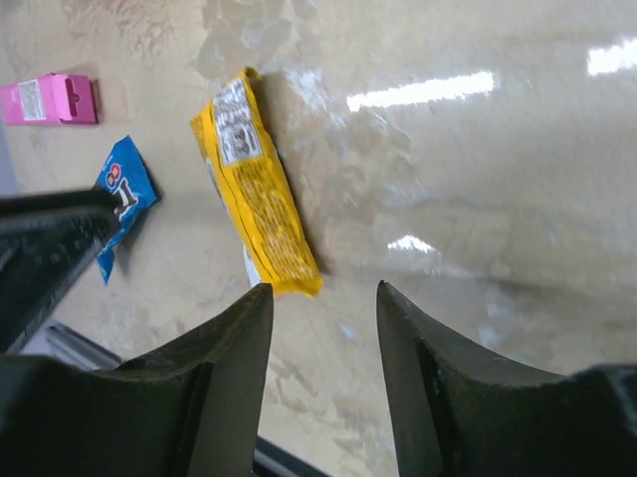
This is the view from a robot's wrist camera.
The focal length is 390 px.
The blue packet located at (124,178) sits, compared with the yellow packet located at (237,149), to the left in the photo.
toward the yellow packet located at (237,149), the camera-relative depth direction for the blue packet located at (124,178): closer
